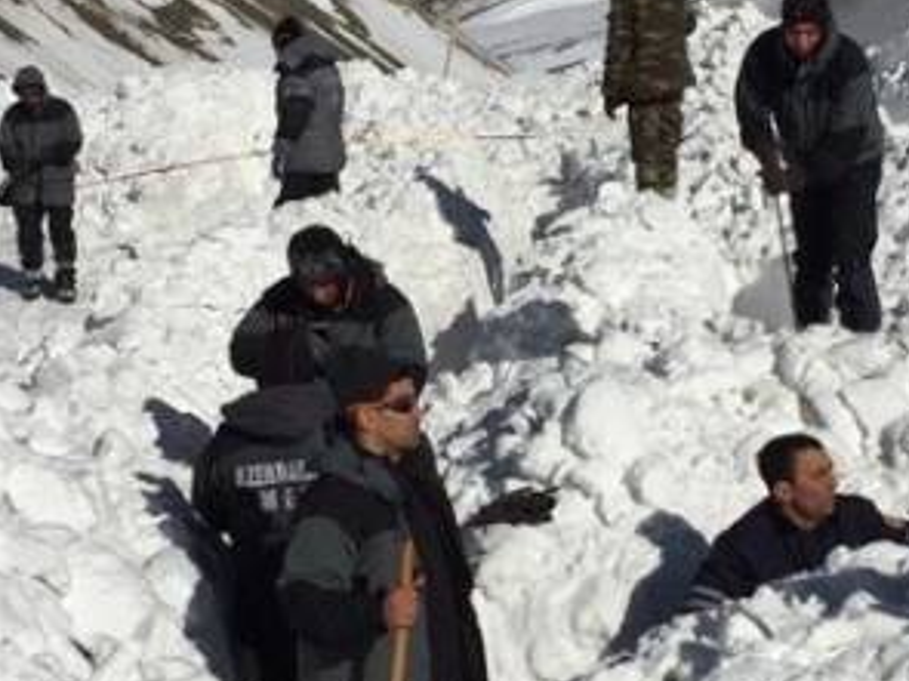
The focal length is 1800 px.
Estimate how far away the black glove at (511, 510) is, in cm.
726.6
